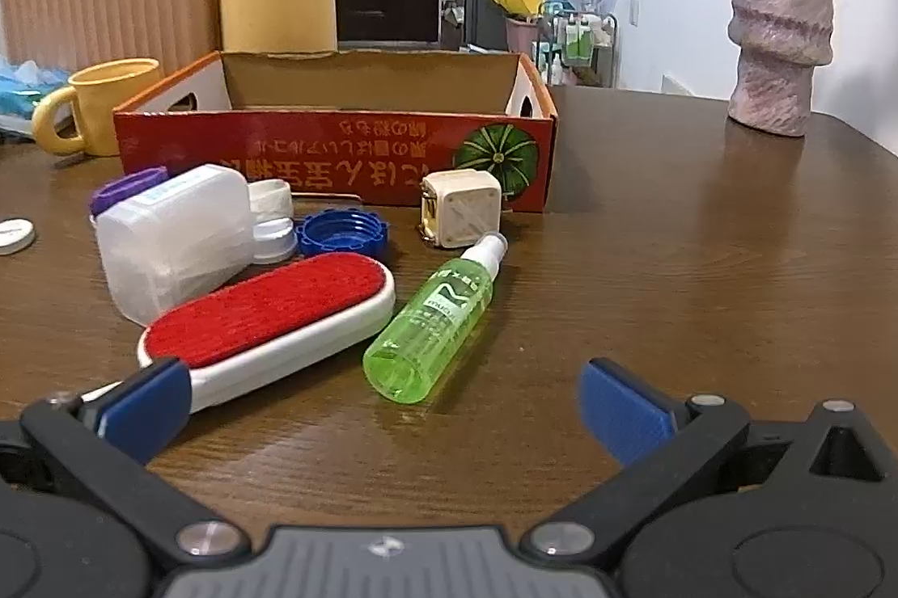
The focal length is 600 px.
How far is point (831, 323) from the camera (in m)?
0.285
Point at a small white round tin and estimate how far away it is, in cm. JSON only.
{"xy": [9, 236], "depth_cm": 37.8}
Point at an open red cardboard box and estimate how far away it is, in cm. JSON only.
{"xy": [339, 143], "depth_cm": 41.1}
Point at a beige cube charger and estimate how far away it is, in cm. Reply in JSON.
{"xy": [460, 208], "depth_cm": 36.7}
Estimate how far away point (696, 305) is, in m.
0.315
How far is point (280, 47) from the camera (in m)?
0.657
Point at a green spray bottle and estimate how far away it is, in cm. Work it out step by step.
Position in the image: (440, 321)
Opposite edges: (416, 293), (470, 340)
Size in pixels = sqrt((470 - 416)^2 + (340 - 293)^2) = 72 px
Actual size: about 3.4 cm
Depth = focal length * actual size / size in pixels = 600 * 3.4 / 72 = 28.3 cm
